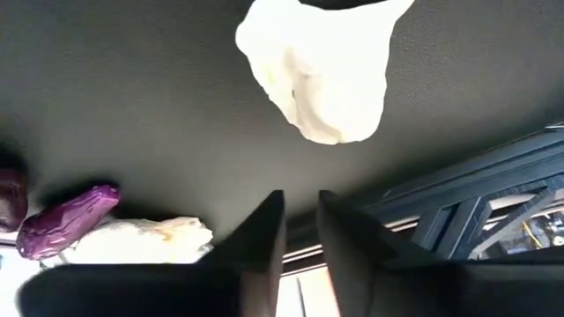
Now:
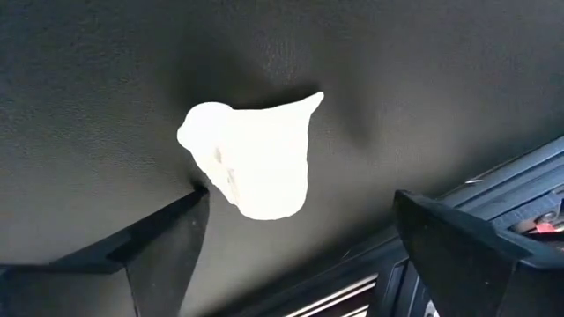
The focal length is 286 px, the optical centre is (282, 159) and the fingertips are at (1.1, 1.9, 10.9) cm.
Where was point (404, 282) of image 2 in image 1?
[449, 225]
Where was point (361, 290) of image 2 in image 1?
[400, 228]
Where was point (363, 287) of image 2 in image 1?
[402, 226]
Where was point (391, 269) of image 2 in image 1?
[437, 211]
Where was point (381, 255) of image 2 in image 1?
[427, 197]
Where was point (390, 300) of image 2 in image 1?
[431, 241]
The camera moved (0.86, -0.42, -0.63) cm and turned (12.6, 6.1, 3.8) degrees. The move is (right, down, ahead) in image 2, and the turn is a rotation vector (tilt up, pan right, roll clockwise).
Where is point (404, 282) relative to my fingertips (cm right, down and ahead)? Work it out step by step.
Same point in image 1: (449, 225)
Lens distortion: small
With the camera's turn undone = (449, 225) rotated by (-12.6, -6.1, -3.8) degrees = (427, 279)
Disparity in x = 427 − 404 = 23 px
Pixels from centre = 427 − 282 = 145 px
Depth = (focal length × move right − pixels from centre × move ahead) / disparity = (286 × 0.86 − 145 × (-0.63)) / 23 = (245.96 − (-91.35)) / 23 = 337.31 / 23 = 14.7 cm
Right of the camera = (x − centre x) × depth / focal length = (404 − 282) × 14.7 / 286 = 6.3 cm
Down from the camera = (y − centre y) × depth / focal length = (282 − 159) × 14.7 / 286 = 6.3 cm
Offset = (right, down, depth) − fingertips = (6.3, 6.3, 14.7) − (1.1, 1.9, 10.9) = (5.2, 4.4, 3.8) cm
Between the fingers? no
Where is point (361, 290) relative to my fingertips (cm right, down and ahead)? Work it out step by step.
Same point in image 1: (400, 228)
Lens distortion: small
With the camera's turn undone = (400, 228) rotated by (-12.6, -6.1, -3.8) degrees = (380, 288)
Disparity in x = 380 − 361 = 19 px
Pixels from centre = 380 − 282 = 98 px
Depth = (focal length × move right − pixels from centre × move ahead) / disparity = (286 × 0.86 − 98 × (-0.63)) / 19 = (245.96 − (-61.74)) / 19 = 307.7 / 19 = 16.2 cm
Right of the camera = (x − centre x) × depth / focal length = (361 − 282) × 16.2 / 286 = 4.5 cm
Down from the camera = (y − centre y) × depth / focal length = (290 − 159) × 16.2 / 286 = 7.4 cm
Offset = (right, down, depth) − fingertips = (4.5, 7.4, 16.2) − (1.1, 1.9, 10.9) = (3.4, 5.5, 5.3) cm
Between the fingers? no
